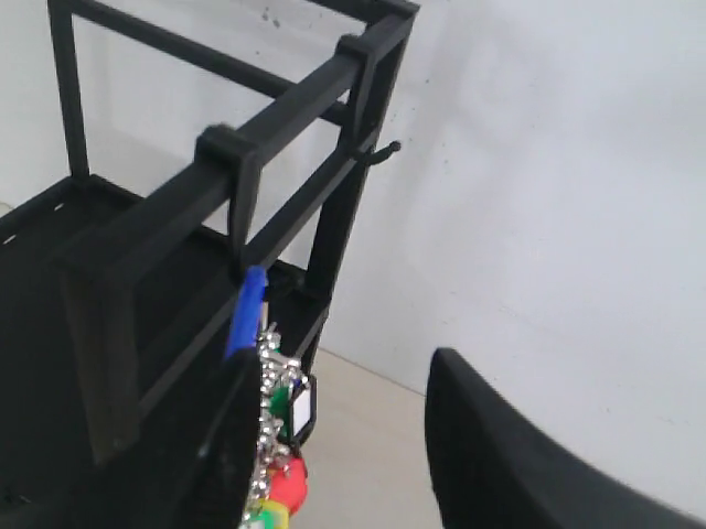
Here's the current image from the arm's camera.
Estimate the camera's range to the surface at 386,230. Measure in millimeters.
461

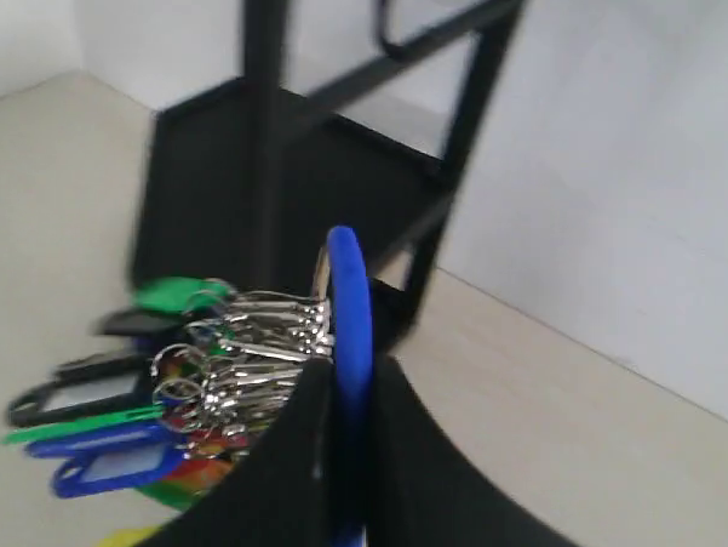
Estimate the camera's range to the surface at 110,496. Measure in millimeters.
441

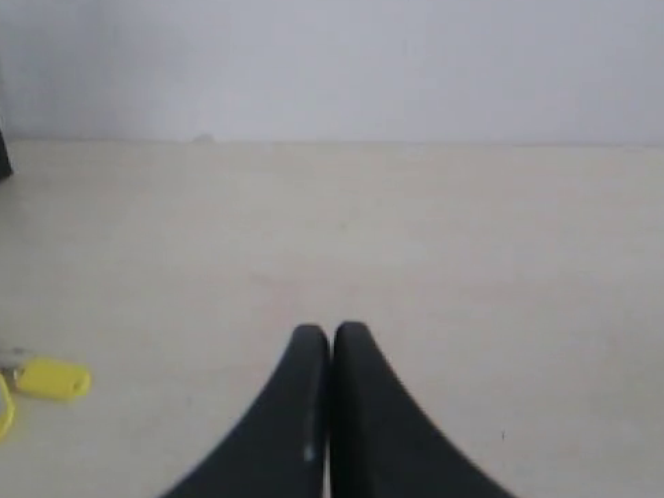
Estimate the camera's range to the surface at 65,437. Measure in millimeters.
384

